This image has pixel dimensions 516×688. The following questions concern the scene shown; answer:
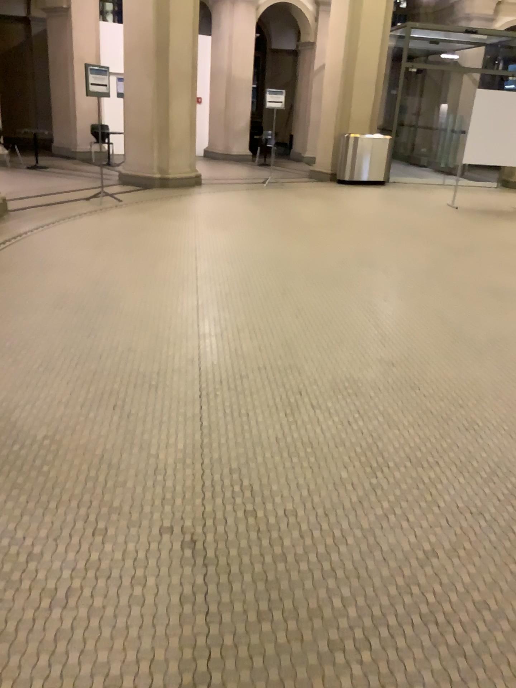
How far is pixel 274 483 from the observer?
94.3 inches

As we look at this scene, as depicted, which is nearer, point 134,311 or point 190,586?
point 190,586

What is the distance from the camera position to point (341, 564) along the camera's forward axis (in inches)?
78.1

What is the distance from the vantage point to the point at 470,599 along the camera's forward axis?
74.3 inches

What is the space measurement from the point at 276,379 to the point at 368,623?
1.71 m

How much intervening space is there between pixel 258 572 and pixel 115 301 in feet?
9.45

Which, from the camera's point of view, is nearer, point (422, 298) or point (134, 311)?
point (134, 311)

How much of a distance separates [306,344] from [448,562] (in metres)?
1.98

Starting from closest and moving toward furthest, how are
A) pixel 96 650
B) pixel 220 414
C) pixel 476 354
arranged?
pixel 96 650 < pixel 220 414 < pixel 476 354

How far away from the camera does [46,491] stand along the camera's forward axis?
225 centimetres

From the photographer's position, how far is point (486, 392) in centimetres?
332

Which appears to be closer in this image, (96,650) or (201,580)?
(96,650)

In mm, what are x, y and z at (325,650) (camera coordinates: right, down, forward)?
(198, 909, 1667)

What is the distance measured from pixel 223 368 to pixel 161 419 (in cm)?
68

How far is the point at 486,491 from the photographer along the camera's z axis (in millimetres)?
2430

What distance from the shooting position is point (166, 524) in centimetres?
212

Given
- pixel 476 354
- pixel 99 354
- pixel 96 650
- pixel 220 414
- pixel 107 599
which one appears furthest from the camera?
pixel 476 354

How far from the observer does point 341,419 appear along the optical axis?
2939 millimetres

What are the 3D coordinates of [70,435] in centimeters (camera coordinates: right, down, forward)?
(-86, 45, 263)

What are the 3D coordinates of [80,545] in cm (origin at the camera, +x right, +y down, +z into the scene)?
(-61, 72, 199)

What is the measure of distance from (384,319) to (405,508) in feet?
7.30

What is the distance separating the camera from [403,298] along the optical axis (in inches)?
191

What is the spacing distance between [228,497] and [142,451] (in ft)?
1.62
